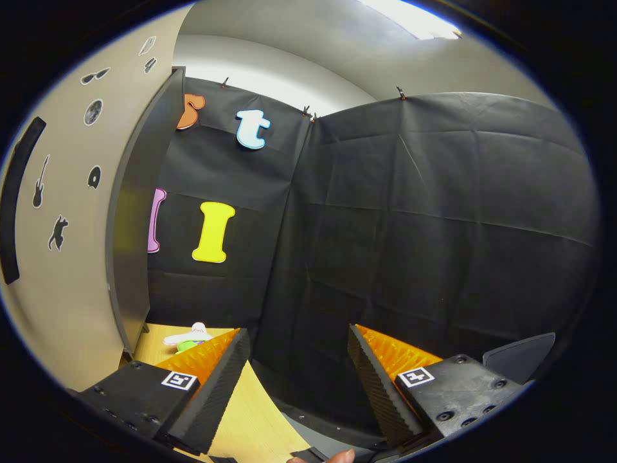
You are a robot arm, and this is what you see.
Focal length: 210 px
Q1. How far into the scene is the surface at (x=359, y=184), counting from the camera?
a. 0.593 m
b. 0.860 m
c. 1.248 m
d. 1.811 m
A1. b.

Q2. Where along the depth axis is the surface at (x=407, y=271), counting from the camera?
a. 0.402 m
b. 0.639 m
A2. b.

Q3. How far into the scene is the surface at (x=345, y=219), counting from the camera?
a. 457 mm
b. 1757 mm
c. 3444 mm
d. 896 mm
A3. d.

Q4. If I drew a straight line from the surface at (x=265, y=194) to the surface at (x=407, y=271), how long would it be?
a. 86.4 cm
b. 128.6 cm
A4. a.

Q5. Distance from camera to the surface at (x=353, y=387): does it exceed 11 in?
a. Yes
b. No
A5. a.

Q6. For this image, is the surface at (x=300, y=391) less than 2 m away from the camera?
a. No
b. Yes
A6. b.

